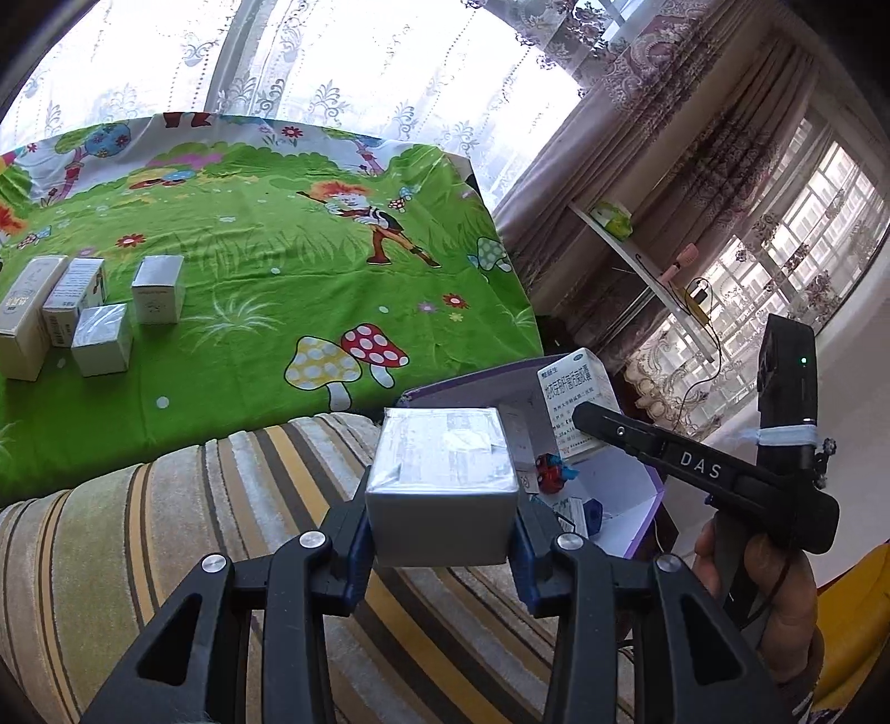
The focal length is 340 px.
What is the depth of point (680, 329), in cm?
139.5
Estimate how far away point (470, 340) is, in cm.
37.7
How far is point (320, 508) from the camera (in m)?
0.140
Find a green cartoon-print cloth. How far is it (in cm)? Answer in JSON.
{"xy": [347, 275], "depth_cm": 35.1}
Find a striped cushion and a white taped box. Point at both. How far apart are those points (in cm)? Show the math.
Striped cushion: pixel (443, 644), depth ≈ 10.1 cm
White taped box: pixel (443, 488), depth ≈ 8.3 cm
Difference across the image ≈ 7.1 cm
Depth difference = 10.1 - 8.3 = 1.8 cm
Total distance = √(difference across the image² + depth difference²) = √(7.1² + 1.8²) = 7.3 cm
